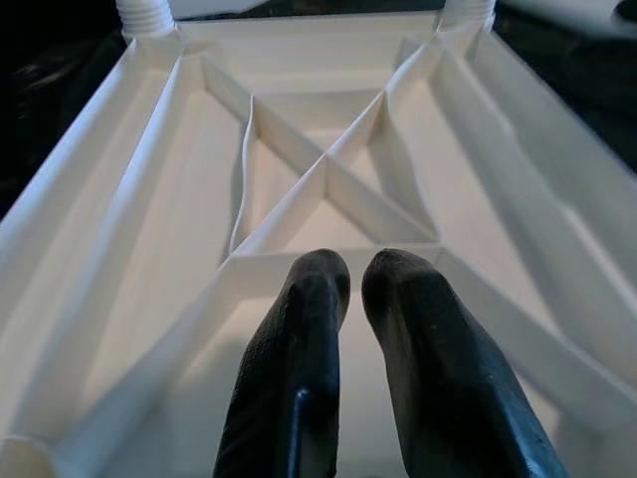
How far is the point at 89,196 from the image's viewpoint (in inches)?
9.11

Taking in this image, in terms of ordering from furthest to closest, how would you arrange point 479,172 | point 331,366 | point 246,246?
point 479,172
point 246,246
point 331,366

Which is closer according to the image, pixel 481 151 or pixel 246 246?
pixel 246 246

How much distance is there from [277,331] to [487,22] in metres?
0.400

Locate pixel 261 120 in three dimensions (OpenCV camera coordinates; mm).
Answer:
(-44, -84, 283)

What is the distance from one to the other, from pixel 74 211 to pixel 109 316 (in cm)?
8.0

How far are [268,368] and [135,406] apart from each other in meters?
0.117

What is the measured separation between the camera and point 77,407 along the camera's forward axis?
14.9cm

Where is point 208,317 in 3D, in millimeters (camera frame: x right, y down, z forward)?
(-53, 35, 183)

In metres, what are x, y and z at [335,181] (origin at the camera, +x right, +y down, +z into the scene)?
(0.007, -0.035, 0.239)

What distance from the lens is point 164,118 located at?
29.3 centimetres

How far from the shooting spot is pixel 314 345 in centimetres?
6.3

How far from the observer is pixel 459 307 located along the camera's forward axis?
6.9 cm

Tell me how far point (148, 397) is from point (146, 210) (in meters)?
0.114

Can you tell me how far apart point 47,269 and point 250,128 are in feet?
0.482

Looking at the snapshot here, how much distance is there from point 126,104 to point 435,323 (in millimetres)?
311

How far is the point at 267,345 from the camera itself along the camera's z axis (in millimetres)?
66

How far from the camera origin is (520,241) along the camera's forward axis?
0.706 ft

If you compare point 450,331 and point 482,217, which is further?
point 482,217

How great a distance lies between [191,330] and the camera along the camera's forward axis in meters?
0.177

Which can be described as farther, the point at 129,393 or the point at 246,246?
the point at 246,246

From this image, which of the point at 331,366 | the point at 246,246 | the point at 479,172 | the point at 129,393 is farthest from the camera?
the point at 479,172

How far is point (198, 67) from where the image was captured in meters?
0.341
